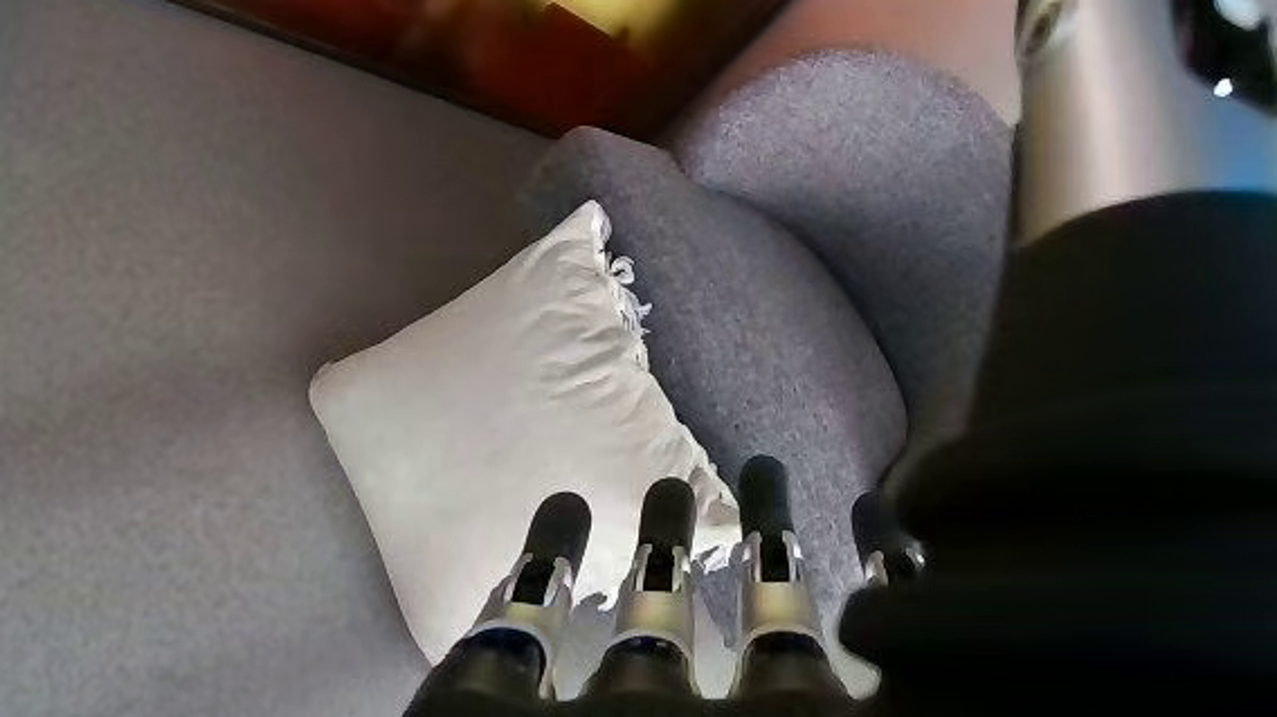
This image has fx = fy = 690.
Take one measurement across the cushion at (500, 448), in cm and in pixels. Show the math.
Physical size ≈ 34.6 cm
Opposite edges: (364, 508), (655, 381)
Size in pixels = √((655 − 364)² + (508 − 381)²) = 318 px
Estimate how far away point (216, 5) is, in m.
1.076
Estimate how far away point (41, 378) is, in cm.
65.7
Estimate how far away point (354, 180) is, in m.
1.089
